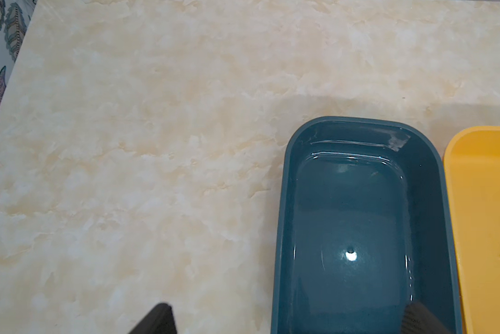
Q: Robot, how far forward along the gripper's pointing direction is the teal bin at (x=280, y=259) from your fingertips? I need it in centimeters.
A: 14.4 cm
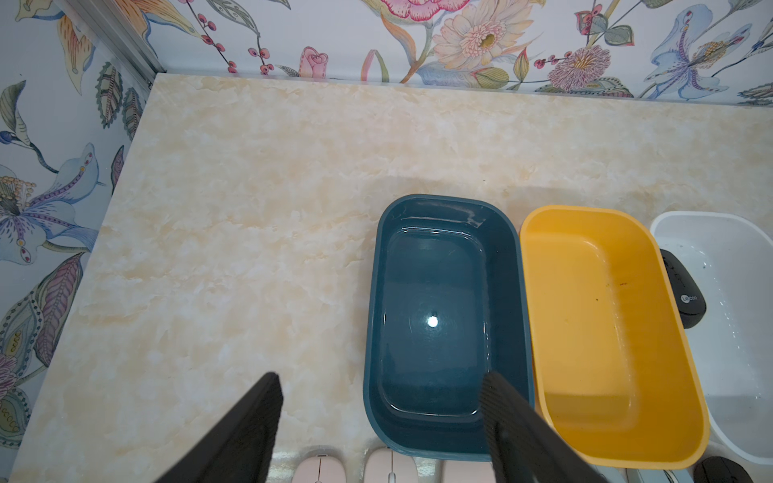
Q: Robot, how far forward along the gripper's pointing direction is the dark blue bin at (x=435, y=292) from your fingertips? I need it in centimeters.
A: 21.7 cm
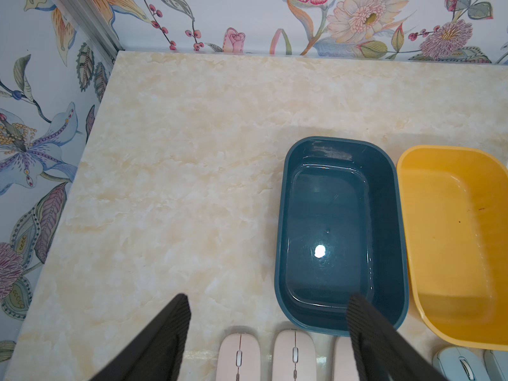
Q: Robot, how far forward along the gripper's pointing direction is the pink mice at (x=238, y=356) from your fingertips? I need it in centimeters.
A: 8.9 cm
